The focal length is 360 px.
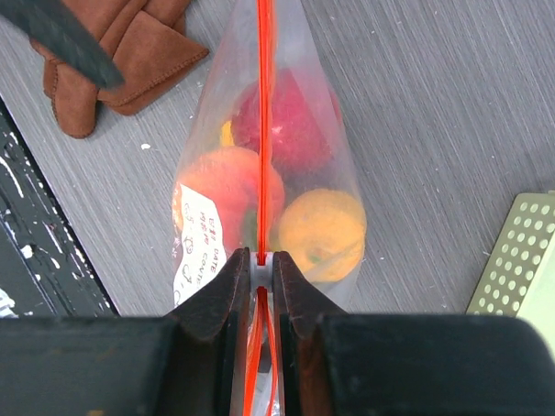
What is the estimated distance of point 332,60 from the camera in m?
0.36

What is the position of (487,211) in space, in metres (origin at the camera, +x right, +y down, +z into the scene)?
(0.220, 0.003, 0.381)

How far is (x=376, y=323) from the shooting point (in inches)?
1.32

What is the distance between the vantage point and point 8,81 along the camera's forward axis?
1.205 feet

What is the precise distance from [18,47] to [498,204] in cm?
52.5

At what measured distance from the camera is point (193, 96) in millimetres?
369

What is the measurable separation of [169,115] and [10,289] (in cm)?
26.7

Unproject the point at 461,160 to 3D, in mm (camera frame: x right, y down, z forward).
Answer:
(190, -49, 375)

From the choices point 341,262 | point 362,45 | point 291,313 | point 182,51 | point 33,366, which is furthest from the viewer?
point 362,45

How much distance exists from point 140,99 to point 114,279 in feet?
0.64

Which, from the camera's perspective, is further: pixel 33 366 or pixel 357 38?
pixel 357 38

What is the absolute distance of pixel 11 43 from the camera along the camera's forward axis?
36.3cm

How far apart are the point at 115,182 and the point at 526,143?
0.43m

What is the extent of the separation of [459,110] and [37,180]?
17.70 inches

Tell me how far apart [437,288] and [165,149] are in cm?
32.6

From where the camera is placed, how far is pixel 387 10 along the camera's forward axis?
35.8 centimetres

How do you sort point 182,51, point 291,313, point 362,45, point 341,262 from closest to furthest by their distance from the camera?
point 291,313, point 341,262, point 182,51, point 362,45

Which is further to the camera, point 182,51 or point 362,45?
point 362,45

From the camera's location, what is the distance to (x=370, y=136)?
373 mm

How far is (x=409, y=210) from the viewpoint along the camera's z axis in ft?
1.25

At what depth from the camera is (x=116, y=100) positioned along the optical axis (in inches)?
13.55

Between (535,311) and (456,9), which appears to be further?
(535,311)

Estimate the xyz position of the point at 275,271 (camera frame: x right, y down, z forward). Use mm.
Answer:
(-1, 21, 119)
